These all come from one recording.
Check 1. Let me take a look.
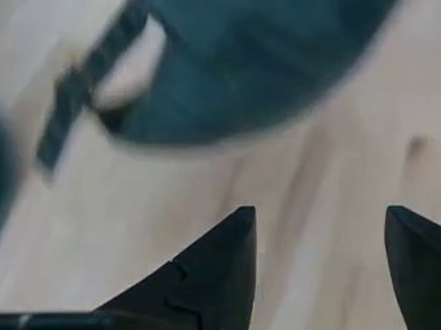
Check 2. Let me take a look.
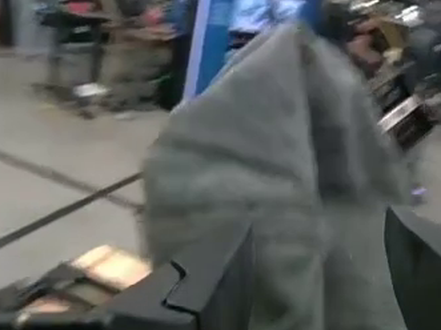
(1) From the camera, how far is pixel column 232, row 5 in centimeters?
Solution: around 107.9cm
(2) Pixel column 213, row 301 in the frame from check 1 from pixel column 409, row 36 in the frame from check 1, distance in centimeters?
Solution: around 43.7cm
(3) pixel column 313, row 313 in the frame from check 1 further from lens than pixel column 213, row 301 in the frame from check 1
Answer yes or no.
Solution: yes
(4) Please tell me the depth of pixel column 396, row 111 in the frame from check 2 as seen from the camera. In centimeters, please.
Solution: around 32.1cm
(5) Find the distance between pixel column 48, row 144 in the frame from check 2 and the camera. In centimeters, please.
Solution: around 364.6cm
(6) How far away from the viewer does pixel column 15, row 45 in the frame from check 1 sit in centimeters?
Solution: around 39.3cm
